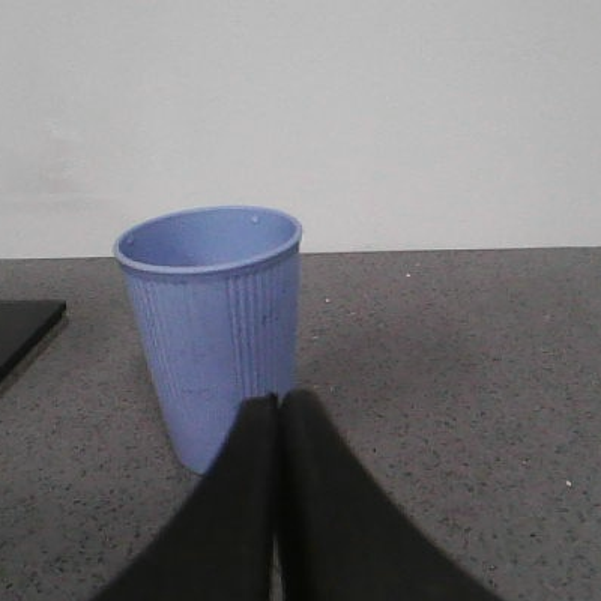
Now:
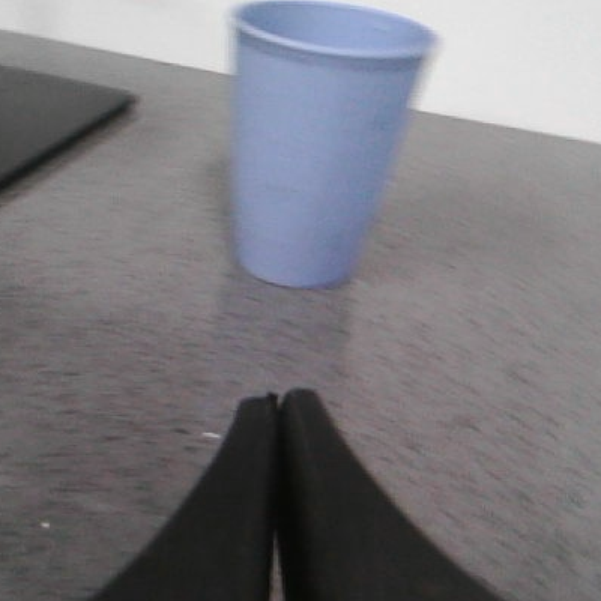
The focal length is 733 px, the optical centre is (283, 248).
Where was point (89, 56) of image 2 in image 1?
[19, 268]
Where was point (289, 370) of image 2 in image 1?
hidden
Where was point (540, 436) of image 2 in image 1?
hidden
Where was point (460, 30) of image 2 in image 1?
[353, 179]
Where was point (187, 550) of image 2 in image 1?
on the gripper
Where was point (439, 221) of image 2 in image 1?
[365, 369]
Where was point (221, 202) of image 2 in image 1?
[158, 397]
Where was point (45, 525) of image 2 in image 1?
out of view
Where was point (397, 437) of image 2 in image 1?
out of view
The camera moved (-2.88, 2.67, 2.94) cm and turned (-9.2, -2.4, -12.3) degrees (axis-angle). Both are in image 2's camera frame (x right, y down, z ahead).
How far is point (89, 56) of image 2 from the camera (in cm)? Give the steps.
Same point in image 1: (19, 268)
Lens distortion: small
Corrected for the turn = (19, 268) rotated by (9.2, 2.4, 12.3) degrees = (64, 97)
Shift in y = 97 - 56 = 41 px
Pixels from centre = 97 - 248 = -151 px
Depth = (focal length * move down - pixels from centre * move ahead) / shift = (733 * 2.67 - (-151) * 2.94) / 41 = (1957.11 - (-443.94)) / 41 = 2401.05 / 41 = 58.6 cm
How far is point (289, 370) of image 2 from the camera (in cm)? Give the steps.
Same point in image 1: hidden, so can't triangulate
Estimated depth: about 27.1 cm
